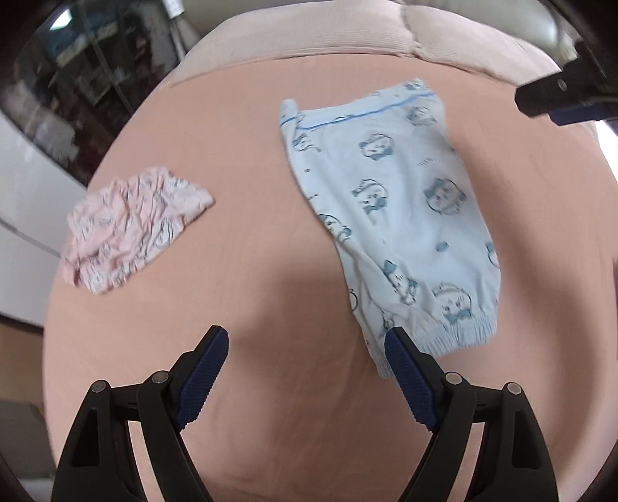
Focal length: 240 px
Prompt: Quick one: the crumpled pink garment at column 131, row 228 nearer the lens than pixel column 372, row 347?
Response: no

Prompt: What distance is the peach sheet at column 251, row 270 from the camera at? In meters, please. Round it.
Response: 0.25 m

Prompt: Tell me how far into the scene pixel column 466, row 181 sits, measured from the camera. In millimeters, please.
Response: 218 mm

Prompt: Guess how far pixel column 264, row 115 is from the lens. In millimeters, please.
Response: 339 mm

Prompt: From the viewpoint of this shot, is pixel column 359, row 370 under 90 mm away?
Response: no

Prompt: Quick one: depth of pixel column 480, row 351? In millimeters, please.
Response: 177 mm

